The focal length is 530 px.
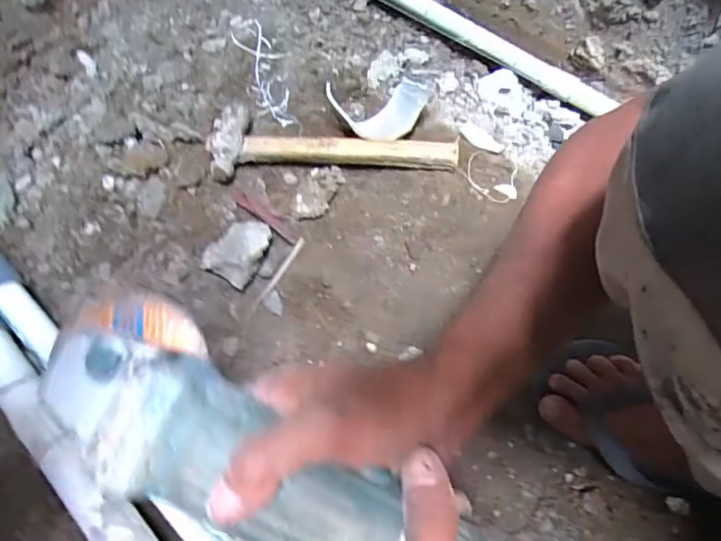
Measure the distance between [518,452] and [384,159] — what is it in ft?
1.23

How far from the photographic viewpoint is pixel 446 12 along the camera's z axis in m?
0.74

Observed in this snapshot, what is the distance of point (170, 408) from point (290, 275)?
394 millimetres

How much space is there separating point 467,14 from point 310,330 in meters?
0.52

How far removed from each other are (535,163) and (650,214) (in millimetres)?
538

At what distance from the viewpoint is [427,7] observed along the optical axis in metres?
0.75

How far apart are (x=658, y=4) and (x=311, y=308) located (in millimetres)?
515

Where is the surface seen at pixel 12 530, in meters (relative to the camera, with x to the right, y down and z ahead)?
(-0.343, 0.255, 0.518)

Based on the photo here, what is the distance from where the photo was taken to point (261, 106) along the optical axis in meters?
0.74

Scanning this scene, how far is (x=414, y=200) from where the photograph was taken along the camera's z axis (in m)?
0.66

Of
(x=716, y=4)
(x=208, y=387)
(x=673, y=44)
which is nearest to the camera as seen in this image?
(x=208, y=387)

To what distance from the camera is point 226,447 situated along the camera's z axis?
250 mm

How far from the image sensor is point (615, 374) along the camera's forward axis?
1.751 ft

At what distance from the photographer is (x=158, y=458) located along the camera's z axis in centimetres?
24.7

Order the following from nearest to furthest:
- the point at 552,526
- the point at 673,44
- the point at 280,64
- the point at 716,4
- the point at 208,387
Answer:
1. the point at 208,387
2. the point at 552,526
3. the point at 716,4
4. the point at 673,44
5. the point at 280,64

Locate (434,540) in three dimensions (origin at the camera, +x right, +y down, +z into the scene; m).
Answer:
(0.032, 0.118, 0.230)

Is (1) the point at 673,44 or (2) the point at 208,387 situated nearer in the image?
(2) the point at 208,387

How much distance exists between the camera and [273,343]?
2.000 ft

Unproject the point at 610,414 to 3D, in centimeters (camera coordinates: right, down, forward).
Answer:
(24.2, 13.9, 51.2)

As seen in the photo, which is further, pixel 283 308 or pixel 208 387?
pixel 283 308

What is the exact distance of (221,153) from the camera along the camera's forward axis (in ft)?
2.19

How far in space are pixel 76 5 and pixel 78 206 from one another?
0.34 meters

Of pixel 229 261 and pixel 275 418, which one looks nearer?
pixel 275 418
